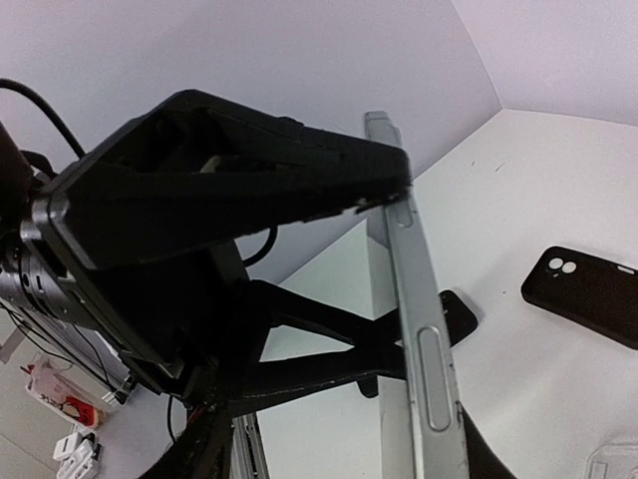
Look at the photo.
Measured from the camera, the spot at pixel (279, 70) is 53 cm away.
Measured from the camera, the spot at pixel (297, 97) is 55 cm away.
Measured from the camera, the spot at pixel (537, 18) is 41 cm away.
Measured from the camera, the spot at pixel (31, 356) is 53 cm away.
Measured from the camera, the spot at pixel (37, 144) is 44 cm away.
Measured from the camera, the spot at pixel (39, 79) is 40 cm away.
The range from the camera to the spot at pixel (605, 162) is 35 cm.
